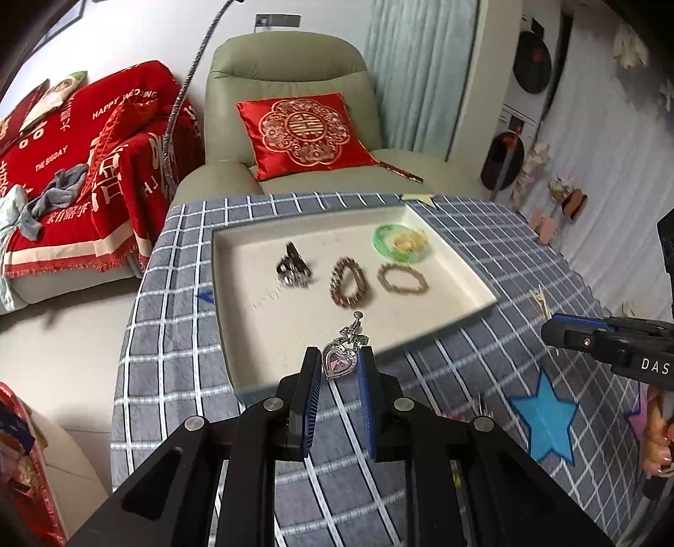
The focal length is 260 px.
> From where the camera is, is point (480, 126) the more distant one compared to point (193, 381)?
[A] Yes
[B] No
A
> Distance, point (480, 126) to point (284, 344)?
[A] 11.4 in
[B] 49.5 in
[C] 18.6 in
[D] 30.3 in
B
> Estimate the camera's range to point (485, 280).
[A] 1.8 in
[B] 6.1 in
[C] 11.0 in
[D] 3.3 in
C
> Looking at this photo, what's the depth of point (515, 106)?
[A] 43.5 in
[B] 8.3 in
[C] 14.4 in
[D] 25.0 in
A
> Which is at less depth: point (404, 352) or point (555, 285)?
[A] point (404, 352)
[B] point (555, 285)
A
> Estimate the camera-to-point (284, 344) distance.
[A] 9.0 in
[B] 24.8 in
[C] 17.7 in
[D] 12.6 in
A
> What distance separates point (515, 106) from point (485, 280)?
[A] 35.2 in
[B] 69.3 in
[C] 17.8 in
B
